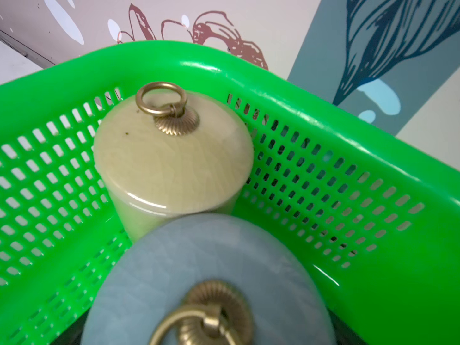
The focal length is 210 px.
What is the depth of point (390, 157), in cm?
11.3
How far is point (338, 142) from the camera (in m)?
0.122
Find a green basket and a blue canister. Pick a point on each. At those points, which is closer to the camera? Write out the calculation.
Green basket: pixel (394, 230), depth ≈ 12.7 cm
Blue canister: pixel (208, 247), depth ≈ 6.7 cm
Compare the depths: 6.7 < 12.7
Closer to the camera: blue canister
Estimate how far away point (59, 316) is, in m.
0.136
